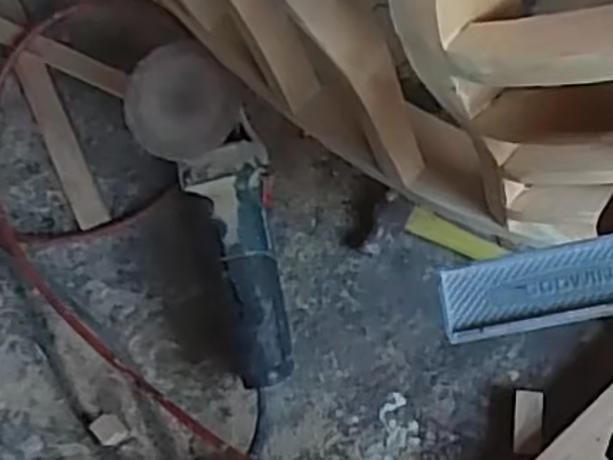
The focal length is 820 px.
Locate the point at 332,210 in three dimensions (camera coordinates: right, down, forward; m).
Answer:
(0.026, -0.015, 0.763)

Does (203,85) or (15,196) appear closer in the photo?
(203,85)

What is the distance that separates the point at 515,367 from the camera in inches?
27.22

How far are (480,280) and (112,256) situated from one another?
0.55m

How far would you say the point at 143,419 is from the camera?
2.474ft

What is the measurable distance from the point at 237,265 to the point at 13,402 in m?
0.26

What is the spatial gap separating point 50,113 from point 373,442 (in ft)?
1.43

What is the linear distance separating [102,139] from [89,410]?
0.25 meters

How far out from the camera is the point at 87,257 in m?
0.80

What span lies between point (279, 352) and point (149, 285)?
159 millimetres

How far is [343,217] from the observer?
2.494 ft

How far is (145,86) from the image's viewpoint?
2.303 feet

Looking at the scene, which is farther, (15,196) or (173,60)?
(15,196)

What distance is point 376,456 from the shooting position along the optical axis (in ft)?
2.29

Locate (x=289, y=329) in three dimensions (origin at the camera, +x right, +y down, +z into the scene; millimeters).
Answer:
(-14, 91, 737)

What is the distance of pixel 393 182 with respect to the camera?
57.4cm

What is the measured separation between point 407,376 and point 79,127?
39.0 centimetres

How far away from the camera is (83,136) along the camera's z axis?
0.82 meters

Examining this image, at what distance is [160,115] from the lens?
2.280 ft

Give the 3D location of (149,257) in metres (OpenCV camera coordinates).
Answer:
(-0.143, 0.029, 0.788)
